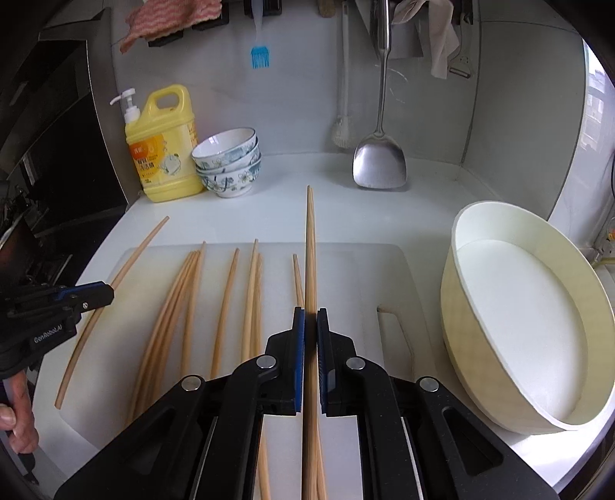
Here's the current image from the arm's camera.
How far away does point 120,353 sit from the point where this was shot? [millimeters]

171 mm or so.

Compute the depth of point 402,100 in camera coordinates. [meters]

Around 0.340 m.

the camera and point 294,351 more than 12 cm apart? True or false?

False

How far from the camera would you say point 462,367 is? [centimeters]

Approximately 14.5 cm.

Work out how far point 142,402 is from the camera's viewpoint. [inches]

Roughly 5.5 in.

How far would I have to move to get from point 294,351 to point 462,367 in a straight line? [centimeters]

Approximately 15.0 cm.

